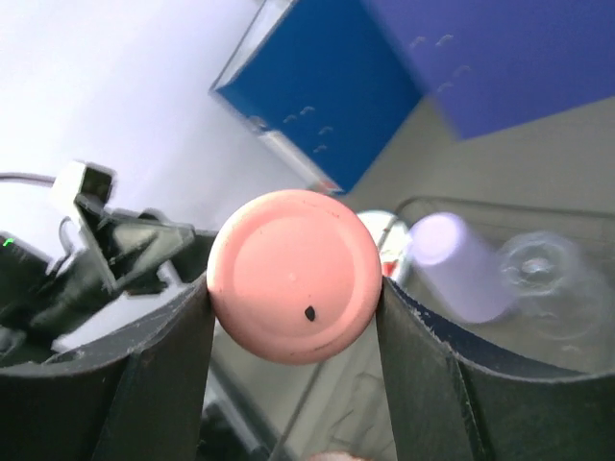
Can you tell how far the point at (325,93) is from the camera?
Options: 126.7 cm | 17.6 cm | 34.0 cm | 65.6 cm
65.6 cm
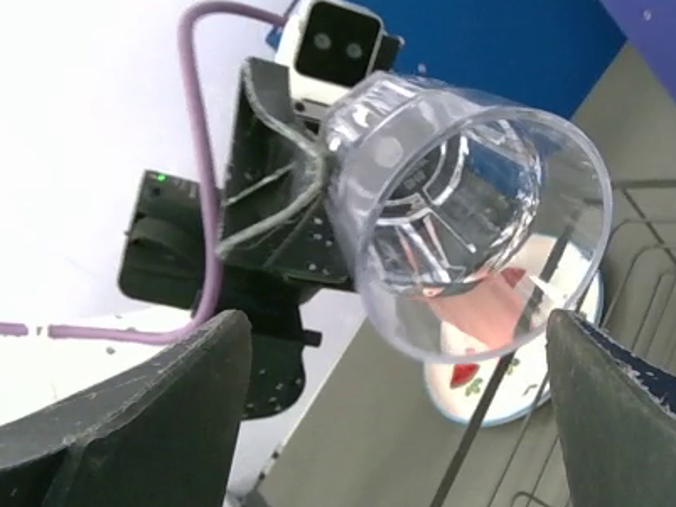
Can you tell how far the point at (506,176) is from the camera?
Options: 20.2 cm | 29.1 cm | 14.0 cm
20.2 cm
